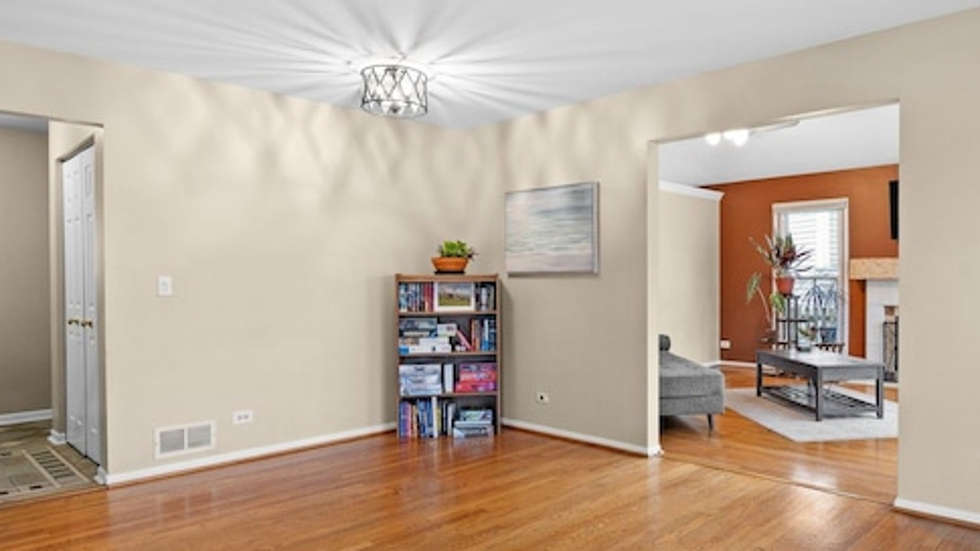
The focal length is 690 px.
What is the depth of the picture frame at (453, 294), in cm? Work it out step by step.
Edge pixels: (433, 297), (475, 297)
Physical span ≈ 34.1 cm
Span in the image = 475 − 433 = 42 px
Distance from the camera = focal length × physical span ÷ span in the image = 690 × 34.1 ÷ 42 = 560.2 cm
